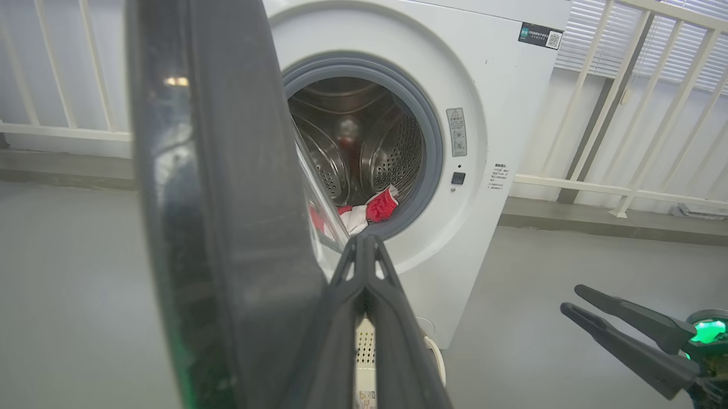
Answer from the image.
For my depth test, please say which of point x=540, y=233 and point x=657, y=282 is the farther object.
point x=540, y=233
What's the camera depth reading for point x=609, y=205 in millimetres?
1638 mm
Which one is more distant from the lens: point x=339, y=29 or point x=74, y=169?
point x=74, y=169
